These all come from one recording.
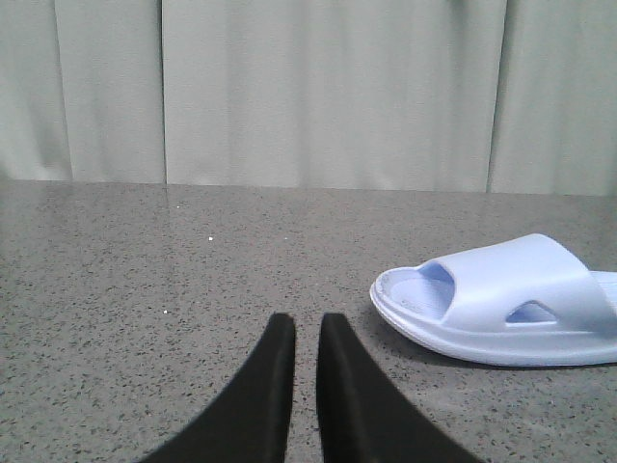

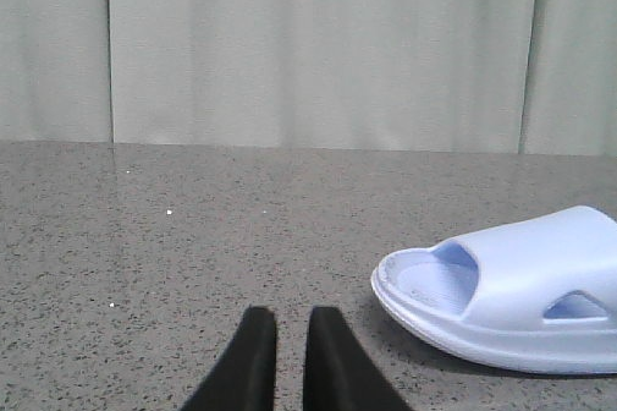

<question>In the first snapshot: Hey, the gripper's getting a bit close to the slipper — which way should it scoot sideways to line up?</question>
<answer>Right</answer>
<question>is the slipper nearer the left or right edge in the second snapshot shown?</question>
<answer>Right</answer>
